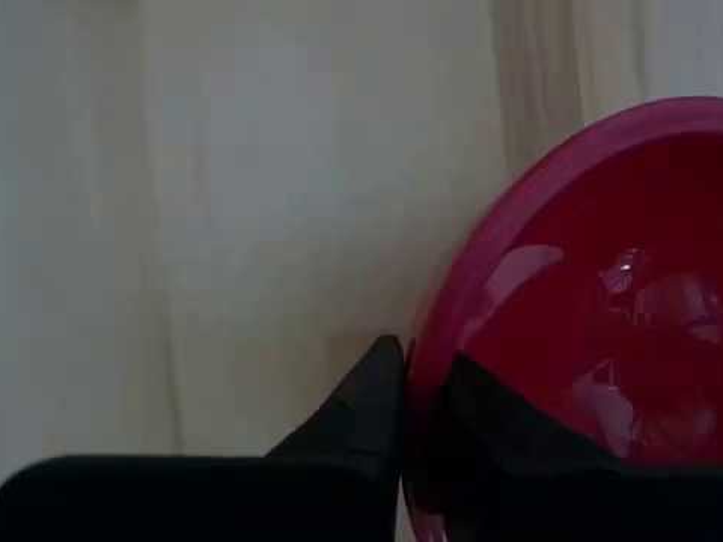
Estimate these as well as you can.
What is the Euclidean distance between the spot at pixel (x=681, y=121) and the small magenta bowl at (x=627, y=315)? Approximately 2.0 inches.
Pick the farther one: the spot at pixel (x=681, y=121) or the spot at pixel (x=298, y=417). The spot at pixel (x=298, y=417).
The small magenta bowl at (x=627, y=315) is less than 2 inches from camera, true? No.
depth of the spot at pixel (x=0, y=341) Approximately 5.2 inches.
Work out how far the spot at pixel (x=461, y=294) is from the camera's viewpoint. Approximately 3.3 inches.
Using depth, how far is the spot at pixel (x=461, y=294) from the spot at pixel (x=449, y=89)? Approximately 3.5 inches.
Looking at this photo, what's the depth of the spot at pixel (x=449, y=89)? Approximately 5.9 inches.
